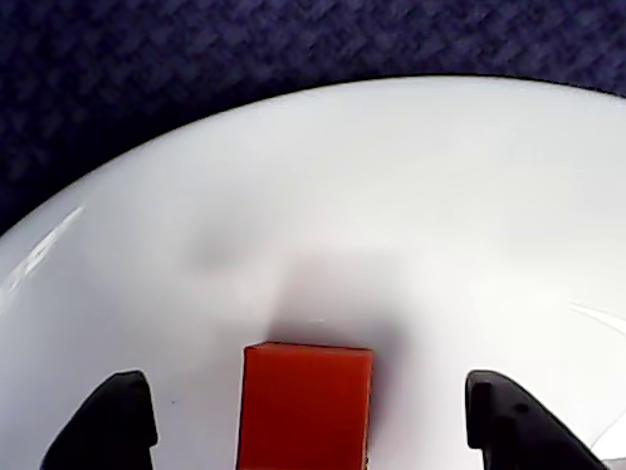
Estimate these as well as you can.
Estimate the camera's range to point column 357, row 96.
125 mm.
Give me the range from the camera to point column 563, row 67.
137 mm.
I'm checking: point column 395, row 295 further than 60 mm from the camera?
Yep.
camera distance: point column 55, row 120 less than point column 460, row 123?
Nope.
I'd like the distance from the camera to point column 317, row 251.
138 mm.
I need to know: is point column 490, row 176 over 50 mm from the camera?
Yep.
